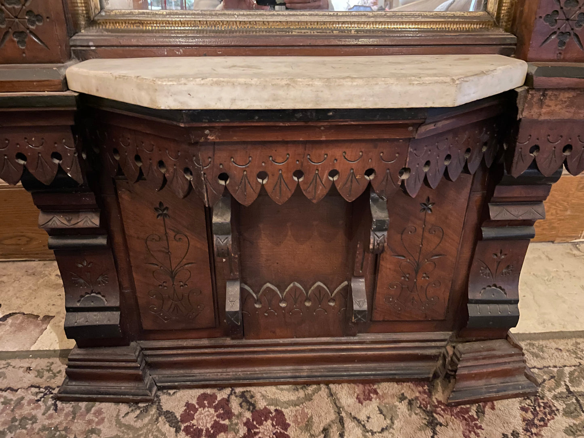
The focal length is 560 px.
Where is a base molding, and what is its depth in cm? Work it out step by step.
Location: (296, 360)
Endpoints: (146, 363), (445, 355)
Apparent size = sqrt((445 - 146)^2 + (363 - 355)^2) = 299 px
True size ≈ 65.0 cm
Depth = focal length * true size / apparent size = 560 * 65.0 / 299 = 121.7 cm
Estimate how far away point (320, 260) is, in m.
1.123
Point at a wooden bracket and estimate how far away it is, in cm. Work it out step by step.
Location: (505, 249)
Endpoints: (481, 327), (530, 168)
Apparent size = sqrt((530 - 481)^2 + (327 - 168)^2) = 166 px
True size ≈ 33.3 cm
Depth = focal length * true size / apparent size = 560 * 33.3 / 166 = 112.3 cm
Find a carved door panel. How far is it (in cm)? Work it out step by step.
Location: (167, 258)
Endpoints: (143, 184), (187, 328)
Apparent size = sqrt((187 - 143)^2 + (328 - 184)^2) = 151 px
True size ≈ 29.9 cm
Depth = focal length * true size / apparent size = 560 * 29.9 / 151 = 110.9 cm
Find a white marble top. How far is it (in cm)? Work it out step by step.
Location: (298, 79)
Endpoints: (70, 83), (522, 79)
Apparent size = sqrt((522 - 70)^2 + (83 - 79)^2) = 452 px
True size ≈ 66.1 cm
Depth = focal length * true size / apparent size = 560 * 66.1 / 452 = 81.9 cm
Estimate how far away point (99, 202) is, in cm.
103.9
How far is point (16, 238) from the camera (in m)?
1.644
